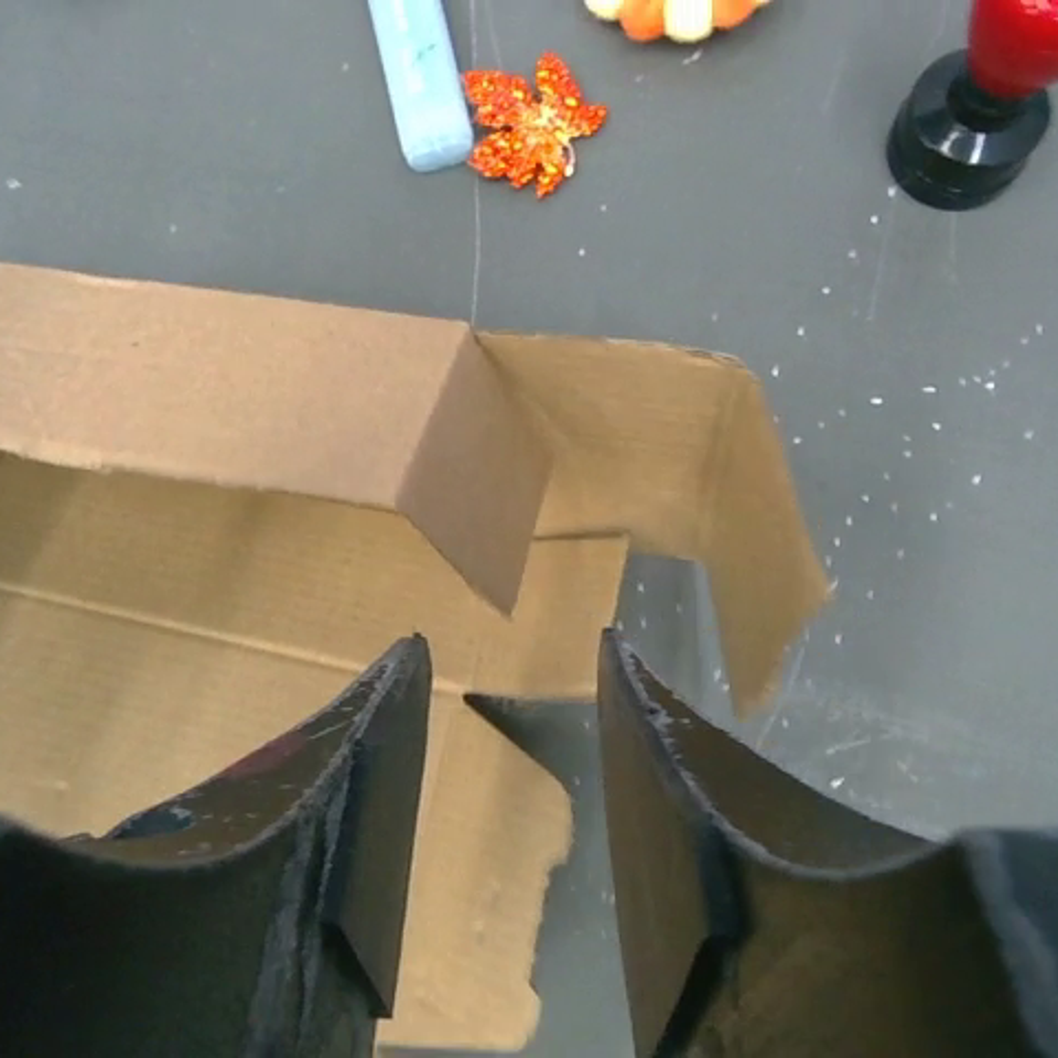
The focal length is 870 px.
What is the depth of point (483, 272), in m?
0.276
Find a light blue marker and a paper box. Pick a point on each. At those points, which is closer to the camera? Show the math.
Light blue marker: pixel (426, 98), depth ~ 27.4 cm
Paper box: pixel (135, 419), depth ~ 16.2 cm
Compare the depths: 16.2 < 27.4
Closer: paper box
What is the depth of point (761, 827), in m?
0.074
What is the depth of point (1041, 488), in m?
0.249
